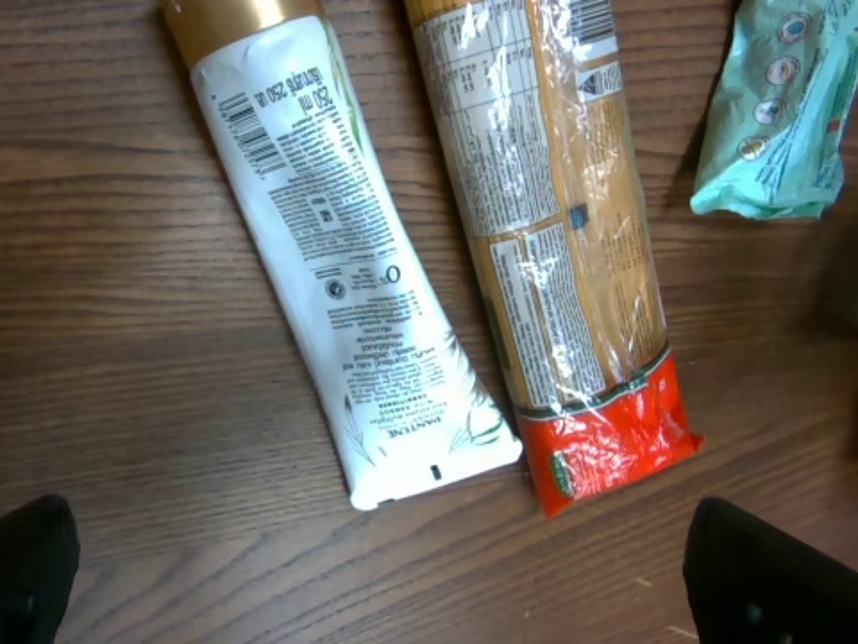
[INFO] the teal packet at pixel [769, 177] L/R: right
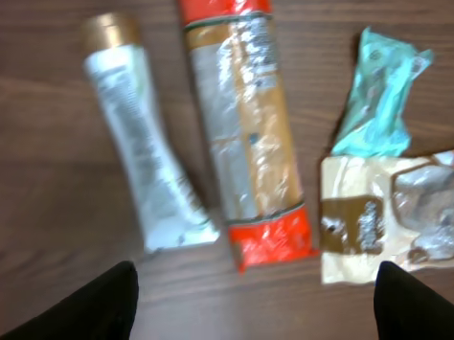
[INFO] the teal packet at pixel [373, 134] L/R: right
